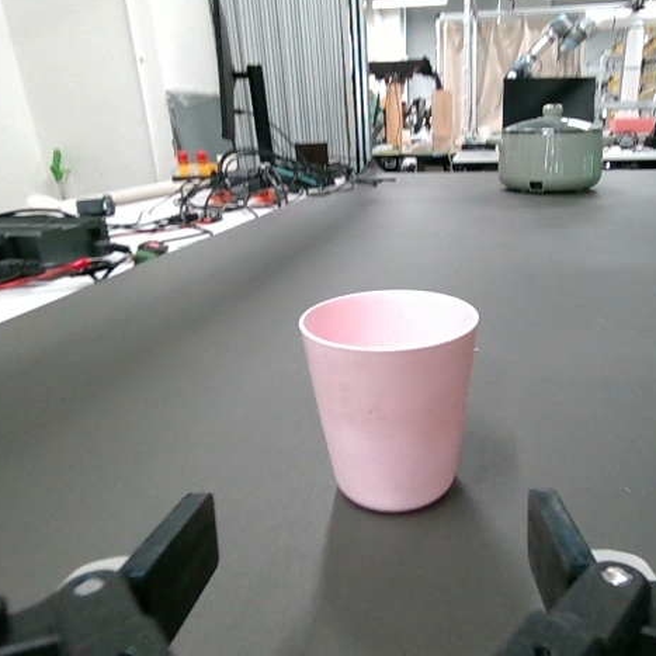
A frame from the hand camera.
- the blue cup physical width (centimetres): Not in this picture
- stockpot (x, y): (551, 152)
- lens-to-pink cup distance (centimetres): 21
